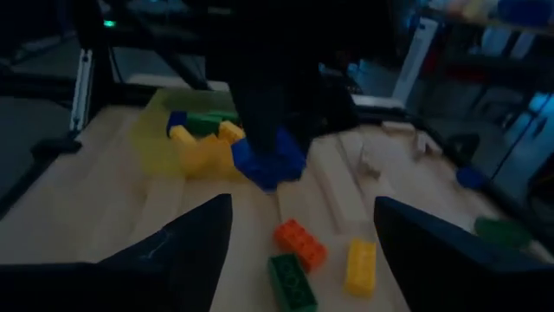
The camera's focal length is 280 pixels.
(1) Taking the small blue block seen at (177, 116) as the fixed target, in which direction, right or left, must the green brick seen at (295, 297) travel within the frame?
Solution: left
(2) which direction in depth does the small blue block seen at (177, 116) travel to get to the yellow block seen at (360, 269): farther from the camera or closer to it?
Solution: closer
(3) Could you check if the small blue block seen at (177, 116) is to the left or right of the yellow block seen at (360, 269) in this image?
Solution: left
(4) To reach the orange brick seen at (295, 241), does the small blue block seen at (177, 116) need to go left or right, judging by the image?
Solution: right
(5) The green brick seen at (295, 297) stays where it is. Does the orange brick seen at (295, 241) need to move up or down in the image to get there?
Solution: down
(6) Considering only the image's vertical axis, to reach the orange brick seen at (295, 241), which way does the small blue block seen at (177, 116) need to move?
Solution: down
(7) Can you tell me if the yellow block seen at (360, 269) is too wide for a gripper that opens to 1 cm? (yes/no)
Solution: Yes
